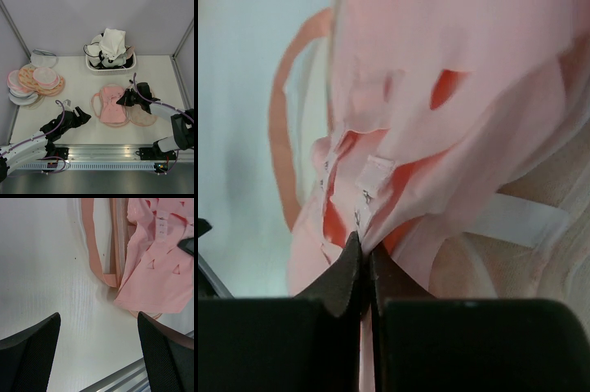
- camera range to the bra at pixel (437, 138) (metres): 0.133
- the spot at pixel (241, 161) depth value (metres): 0.346
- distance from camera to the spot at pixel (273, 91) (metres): 0.290
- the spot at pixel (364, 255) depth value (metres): 0.119
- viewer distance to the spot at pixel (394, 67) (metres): 0.168
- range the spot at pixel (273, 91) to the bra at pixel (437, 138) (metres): 0.217
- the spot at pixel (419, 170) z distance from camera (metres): 0.132
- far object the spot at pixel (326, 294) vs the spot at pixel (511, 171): spot at pixel (511, 171)
